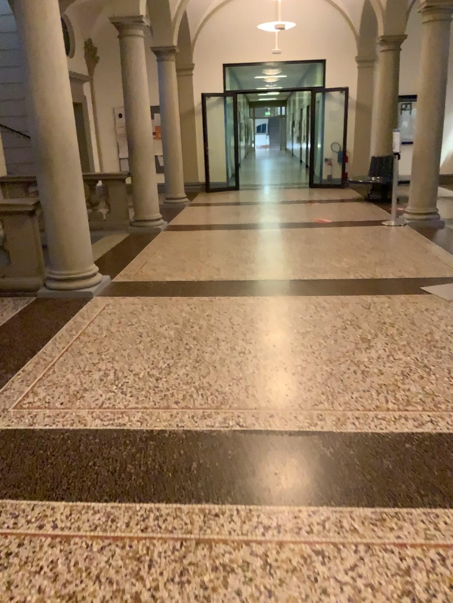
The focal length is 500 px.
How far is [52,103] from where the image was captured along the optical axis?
14.0 feet

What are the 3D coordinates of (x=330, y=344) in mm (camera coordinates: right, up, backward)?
(733, -344, -3521)

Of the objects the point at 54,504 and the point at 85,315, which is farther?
the point at 85,315

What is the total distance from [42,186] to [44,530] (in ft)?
11.0

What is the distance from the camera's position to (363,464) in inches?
88.5

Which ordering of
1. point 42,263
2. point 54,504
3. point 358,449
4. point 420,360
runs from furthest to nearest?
1. point 42,263
2. point 420,360
3. point 358,449
4. point 54,504

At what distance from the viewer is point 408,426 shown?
2508 millimetres

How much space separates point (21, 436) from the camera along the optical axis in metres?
2.54

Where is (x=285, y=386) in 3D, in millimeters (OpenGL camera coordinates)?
(352, -537, -2949)

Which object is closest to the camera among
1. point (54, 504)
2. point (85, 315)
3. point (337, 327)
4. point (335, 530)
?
point (335, 530)

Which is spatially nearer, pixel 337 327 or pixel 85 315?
pixel 337 327

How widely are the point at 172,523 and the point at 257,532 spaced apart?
328 millimetres

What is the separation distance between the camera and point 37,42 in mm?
4109

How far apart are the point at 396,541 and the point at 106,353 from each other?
7.31 feet

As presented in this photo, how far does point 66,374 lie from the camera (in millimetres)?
3168

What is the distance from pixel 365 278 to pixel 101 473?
337 centimetres

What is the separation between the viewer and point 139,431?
2.56 metres

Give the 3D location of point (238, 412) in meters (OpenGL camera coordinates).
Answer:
(0.07, -0.63, -2.69)

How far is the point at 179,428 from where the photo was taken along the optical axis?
2.57 m

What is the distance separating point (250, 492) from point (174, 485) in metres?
0.32

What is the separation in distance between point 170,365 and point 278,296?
157 cm

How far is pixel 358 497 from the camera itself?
6.73ft

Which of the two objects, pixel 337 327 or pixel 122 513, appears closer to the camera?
pixel 122 513
